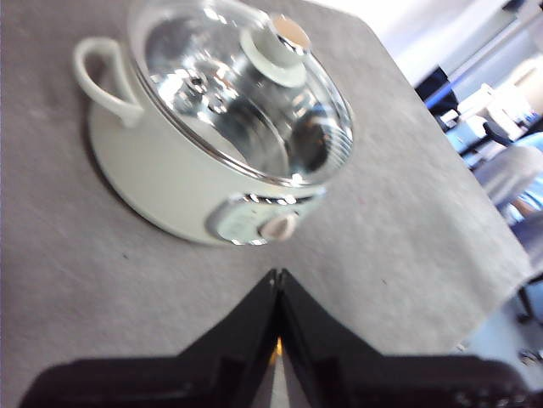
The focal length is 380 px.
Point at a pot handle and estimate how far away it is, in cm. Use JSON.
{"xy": [103, 47], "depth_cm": 31.4}
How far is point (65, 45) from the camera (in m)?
0.449
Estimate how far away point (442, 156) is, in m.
0.895
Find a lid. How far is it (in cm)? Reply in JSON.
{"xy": [248, 119], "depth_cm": 48.4}
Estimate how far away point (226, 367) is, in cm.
6.1
